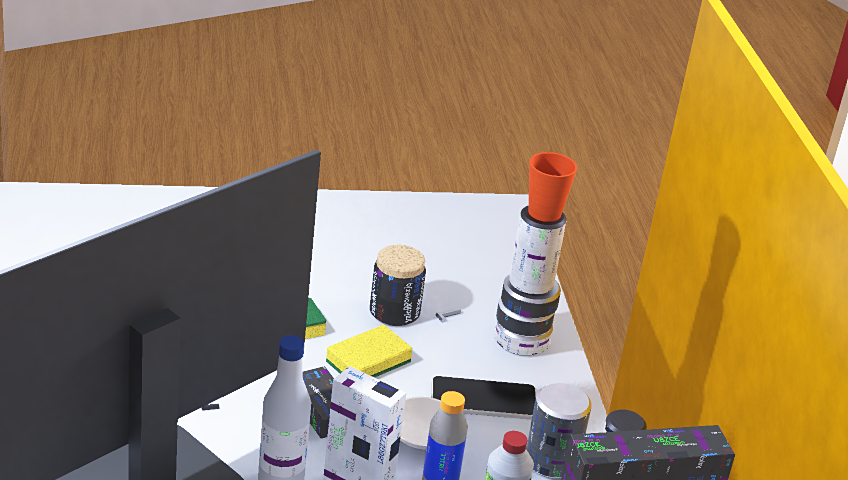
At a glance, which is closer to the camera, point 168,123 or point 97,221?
point 97,221

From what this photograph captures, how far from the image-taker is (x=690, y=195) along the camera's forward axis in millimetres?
2564

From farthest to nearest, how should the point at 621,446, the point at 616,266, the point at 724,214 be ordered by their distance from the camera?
the point at 616,266, the point at 724,214, the point at 621,446

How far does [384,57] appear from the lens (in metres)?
4.89

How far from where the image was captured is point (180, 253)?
179.5cm

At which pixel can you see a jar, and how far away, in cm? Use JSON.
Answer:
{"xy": [398, 285], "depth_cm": 226.6}

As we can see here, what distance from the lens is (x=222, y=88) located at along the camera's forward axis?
459.8cm

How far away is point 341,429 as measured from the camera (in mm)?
1939

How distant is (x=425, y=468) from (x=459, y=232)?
62.7 cm

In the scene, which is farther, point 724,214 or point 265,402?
point 724,214

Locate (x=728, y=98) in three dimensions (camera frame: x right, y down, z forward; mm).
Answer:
(474, -220, 2402)

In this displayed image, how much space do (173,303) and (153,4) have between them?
317.8cm

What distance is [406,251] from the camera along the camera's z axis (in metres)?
2.30

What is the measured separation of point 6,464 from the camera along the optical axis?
1.75 metres

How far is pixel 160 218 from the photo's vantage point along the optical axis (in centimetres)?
174.3

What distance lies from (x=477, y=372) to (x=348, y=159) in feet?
7.06

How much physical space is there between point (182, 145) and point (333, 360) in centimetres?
220.2

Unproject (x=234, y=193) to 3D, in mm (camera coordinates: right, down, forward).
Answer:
(-223, -55, 1814)

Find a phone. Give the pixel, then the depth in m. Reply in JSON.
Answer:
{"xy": [489, 396], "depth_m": 2.185}
